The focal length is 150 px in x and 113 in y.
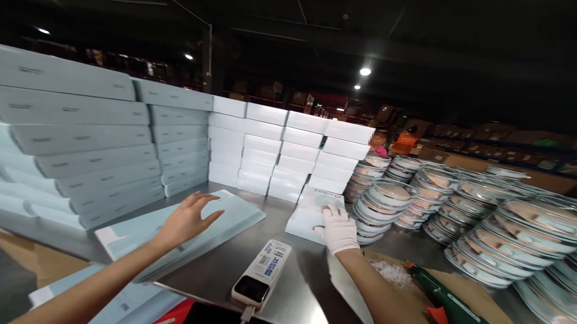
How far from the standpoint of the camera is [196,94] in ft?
1.633

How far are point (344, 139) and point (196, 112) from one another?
491mm

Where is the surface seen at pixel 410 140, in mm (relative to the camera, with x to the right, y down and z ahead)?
(2871, -664, 3126)

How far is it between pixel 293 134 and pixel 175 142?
1.246ft

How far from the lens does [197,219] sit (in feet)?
1.063

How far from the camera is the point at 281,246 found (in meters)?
0.394

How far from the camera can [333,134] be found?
0.451 m

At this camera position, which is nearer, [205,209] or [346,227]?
[346,227]

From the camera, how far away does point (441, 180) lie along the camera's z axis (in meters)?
0.459

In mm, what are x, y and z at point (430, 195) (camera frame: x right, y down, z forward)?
(521, 162, 476)

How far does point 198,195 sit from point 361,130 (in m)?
0.486

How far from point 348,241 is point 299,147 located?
1.273 feet

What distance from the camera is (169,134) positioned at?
503 mm

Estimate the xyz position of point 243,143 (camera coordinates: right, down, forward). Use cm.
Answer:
(-16.7, -9.6, 60.1)

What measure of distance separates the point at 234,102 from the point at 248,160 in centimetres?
27.7

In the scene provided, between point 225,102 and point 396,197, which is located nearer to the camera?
point 396,197

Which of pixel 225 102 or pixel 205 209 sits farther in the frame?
pixel 225 102

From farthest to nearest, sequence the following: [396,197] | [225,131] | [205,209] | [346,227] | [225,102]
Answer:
[225,131], [225,102], [205,209], [396,197], [346,227]

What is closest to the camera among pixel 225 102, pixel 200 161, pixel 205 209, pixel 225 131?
pixel 205 209

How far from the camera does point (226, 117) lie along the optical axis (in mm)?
579

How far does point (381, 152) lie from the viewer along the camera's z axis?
1392 millimetres

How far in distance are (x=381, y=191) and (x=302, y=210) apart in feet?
0.832

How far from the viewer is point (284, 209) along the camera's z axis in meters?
0.663
